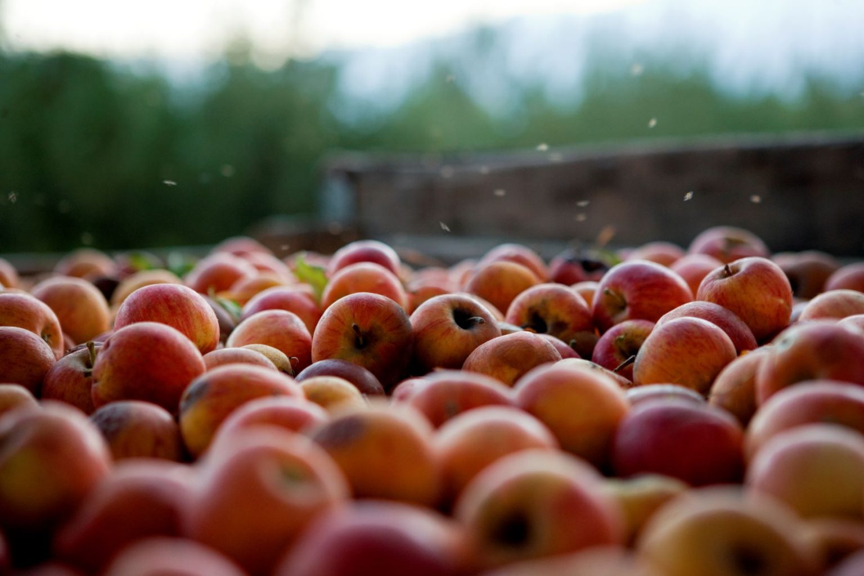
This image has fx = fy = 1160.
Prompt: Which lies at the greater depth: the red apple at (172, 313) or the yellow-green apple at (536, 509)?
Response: Farther: the red apple

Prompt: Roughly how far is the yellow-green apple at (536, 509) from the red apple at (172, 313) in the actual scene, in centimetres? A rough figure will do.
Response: approx 41 centimetres

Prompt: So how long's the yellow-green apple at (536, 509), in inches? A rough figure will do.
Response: 3 inches or so.

